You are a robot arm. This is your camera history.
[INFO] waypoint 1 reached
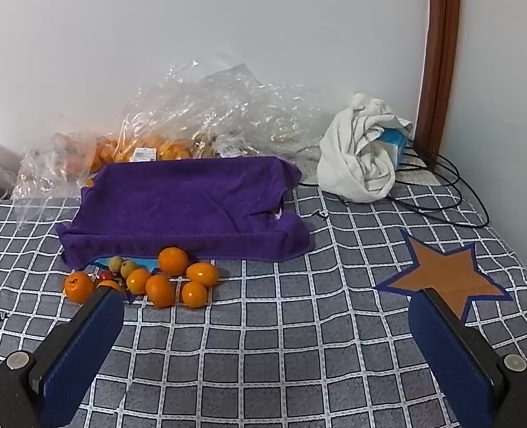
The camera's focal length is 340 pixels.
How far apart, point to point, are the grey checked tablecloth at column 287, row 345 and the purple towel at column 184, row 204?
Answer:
About 30.1 cm.
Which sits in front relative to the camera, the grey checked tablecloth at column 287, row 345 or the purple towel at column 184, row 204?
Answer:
The grey checked tablecloth.
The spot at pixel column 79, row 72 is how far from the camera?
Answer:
About 62.2 cm.
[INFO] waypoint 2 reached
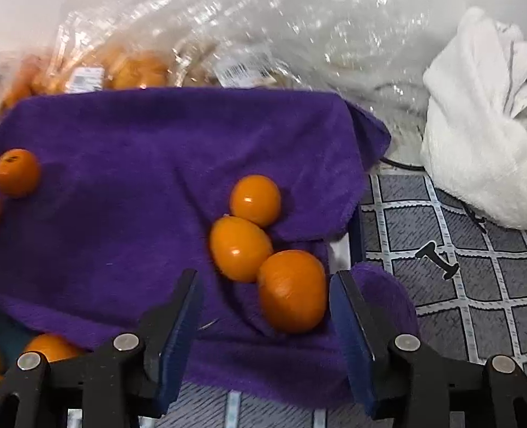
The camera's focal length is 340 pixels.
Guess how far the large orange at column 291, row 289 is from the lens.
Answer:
About 14.7 cm.
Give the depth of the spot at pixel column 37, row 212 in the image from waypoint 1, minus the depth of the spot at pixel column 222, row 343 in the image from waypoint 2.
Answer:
39.2 cm.
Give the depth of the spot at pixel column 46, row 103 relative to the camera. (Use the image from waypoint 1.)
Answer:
About 65.3 cm.
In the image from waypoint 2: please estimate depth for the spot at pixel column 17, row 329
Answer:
About 16.4 cm.
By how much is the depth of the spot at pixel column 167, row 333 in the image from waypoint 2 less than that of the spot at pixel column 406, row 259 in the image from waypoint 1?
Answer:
35.5 cm.
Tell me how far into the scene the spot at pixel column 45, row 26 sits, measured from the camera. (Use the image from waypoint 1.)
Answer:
About 54.2 cm.
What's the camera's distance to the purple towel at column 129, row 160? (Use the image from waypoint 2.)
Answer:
About 25.5 cm.
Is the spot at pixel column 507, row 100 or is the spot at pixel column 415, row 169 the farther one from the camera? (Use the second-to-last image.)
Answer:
The spot at pixel column 415, row 169.
